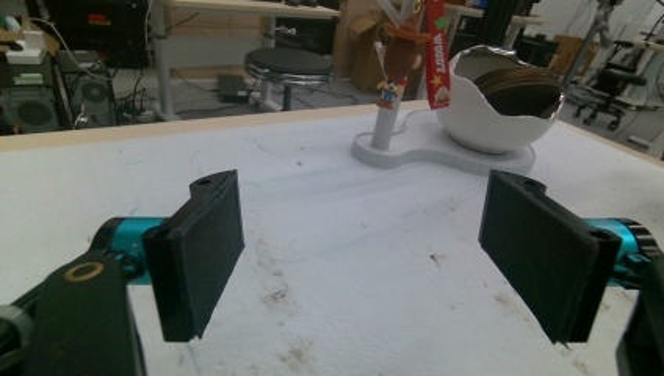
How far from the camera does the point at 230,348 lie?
0.557 ft

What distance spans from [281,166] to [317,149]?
58 mm

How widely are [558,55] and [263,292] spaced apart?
4.48 m

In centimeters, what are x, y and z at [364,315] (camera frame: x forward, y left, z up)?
(19.9, -1.9, -7.5)

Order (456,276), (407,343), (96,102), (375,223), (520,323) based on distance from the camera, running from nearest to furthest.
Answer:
(407,343), (520,323), (456,276), (375,223), (96,102)

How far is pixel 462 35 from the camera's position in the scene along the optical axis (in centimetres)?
235.6

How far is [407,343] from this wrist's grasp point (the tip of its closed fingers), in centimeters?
11.3

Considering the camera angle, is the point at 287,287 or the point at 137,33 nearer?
the point at 287,287

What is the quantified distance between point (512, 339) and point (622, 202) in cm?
29.0

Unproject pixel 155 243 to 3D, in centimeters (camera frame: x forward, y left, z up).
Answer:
(6.4, 3.4, -1.1)

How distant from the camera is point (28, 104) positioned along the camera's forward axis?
1088 millimetres

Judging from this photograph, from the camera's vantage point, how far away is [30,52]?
1.20 m

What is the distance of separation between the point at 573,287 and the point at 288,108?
1.30 meters

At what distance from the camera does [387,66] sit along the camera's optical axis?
0.967 ft

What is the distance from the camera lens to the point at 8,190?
0.791 feet

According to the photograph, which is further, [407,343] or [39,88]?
[39,88]

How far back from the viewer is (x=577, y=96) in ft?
11.01

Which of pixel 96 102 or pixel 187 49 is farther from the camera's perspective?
pixel 187 49

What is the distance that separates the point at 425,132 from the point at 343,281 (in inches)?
10.43

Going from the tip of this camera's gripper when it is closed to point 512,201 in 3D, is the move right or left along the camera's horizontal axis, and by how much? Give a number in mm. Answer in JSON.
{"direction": "right", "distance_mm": 39}

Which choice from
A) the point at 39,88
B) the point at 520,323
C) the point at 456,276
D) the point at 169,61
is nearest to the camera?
the point at 520,323

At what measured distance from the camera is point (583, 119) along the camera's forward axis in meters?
3.08

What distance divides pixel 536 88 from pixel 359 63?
8.265 ft

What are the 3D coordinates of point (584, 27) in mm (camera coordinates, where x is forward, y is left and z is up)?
(3577, -2680, 1706)

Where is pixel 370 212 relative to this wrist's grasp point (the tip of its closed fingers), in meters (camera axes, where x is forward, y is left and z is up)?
(0.172, -0.022, -0.013)

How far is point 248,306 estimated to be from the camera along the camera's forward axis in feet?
0.63

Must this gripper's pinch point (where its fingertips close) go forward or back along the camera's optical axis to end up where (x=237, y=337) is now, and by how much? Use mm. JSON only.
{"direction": "forward", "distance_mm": 62}
